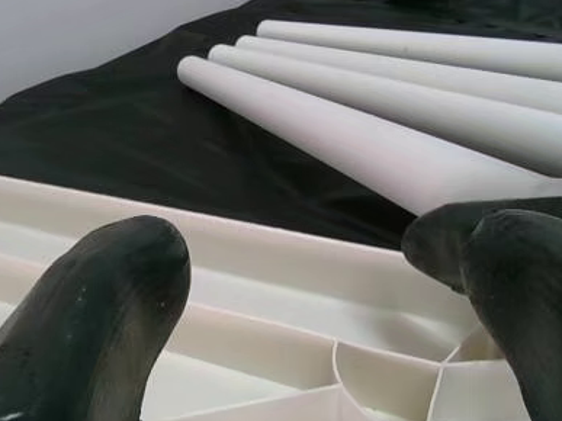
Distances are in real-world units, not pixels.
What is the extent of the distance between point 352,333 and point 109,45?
0.47 metres

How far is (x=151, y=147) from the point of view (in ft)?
1.38

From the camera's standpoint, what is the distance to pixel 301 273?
0.797ft

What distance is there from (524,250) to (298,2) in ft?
1.99

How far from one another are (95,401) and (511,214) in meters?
0.07

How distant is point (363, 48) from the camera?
18.38 inches

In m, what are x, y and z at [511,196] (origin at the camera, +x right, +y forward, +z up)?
(0.083, 0.211, 0.005)

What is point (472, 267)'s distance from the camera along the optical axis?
100 mm

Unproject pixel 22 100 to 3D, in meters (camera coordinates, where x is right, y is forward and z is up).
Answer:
(-0.223, 0.503, 0.094)

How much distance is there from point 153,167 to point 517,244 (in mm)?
333

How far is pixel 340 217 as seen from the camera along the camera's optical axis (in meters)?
0.33

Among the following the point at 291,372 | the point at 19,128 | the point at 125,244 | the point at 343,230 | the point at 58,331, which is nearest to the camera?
the point at 58,331

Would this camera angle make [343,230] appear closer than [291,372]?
No

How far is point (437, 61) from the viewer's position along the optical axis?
0.44m

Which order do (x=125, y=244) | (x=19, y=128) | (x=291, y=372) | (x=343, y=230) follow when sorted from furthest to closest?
(x=19, y=128) > (x=343, y=230) > (x=291, y=372) > (x=125, y=244)

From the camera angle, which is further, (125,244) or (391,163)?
(391,163)

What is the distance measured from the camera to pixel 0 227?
0.954 ft

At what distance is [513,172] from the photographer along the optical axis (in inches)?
8.90

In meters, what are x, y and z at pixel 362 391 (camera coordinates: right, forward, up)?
(0.028, 0.205, -0.063)

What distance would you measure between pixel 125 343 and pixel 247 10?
639mm

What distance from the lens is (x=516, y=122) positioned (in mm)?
328

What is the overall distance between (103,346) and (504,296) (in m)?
0.06

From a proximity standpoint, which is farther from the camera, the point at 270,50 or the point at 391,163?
the point at 270,50
